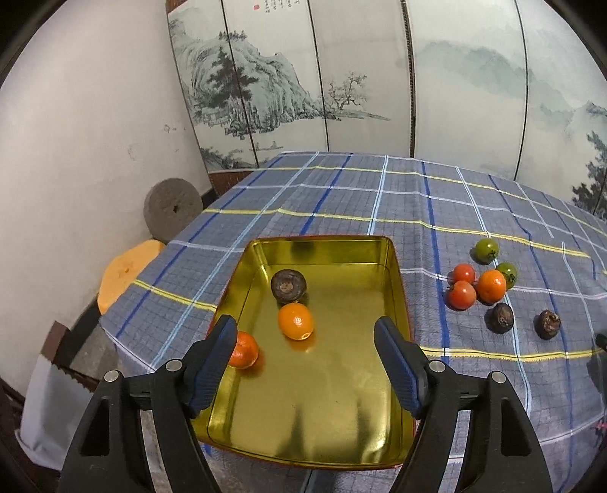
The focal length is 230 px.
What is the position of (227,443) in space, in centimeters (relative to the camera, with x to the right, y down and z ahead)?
(-7.0, 16.9, 15.3)

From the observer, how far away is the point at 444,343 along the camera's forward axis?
198mm

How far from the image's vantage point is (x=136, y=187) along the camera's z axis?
116.8 centimetres

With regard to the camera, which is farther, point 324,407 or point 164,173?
point 164,173

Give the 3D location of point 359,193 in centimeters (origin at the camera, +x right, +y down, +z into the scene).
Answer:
(10.8, -12.3, 43.7)

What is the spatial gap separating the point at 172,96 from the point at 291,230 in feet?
5.319

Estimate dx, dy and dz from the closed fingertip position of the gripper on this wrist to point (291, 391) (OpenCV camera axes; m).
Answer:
(-0.012, 0.090, 0.060)

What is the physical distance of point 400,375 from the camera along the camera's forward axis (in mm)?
80

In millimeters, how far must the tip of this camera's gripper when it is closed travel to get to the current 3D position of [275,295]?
133

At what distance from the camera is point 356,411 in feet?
0.552

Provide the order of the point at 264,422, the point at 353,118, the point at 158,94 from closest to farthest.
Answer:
1. the point at 264,422
2. the point at 353,118
3. the point at 158,94

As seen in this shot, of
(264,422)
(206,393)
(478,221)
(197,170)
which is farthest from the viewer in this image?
(197,170)

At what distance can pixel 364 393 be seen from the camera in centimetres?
18.0

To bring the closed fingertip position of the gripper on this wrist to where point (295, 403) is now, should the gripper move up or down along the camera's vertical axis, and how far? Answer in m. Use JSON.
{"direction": "down", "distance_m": 0.098}

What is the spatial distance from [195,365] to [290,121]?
1321 mm

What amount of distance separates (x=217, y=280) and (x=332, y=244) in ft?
0.543

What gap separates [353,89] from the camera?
83.2 centimetres

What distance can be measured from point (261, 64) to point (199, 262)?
1.194 metres

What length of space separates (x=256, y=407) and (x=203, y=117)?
1669mm

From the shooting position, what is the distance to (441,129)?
0.692m

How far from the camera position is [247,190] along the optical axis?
51.9cm

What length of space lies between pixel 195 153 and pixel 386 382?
1852 mm

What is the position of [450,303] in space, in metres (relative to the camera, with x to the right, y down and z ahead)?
(0.170, 0.055, 0.230)

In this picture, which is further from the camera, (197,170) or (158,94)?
(197,170)

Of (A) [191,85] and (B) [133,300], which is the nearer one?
(B) [133,300]

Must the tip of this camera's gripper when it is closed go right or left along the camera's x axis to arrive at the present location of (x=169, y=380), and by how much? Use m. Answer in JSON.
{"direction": "left", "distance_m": 0.046}

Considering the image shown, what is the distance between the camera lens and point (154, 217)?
1.277 m
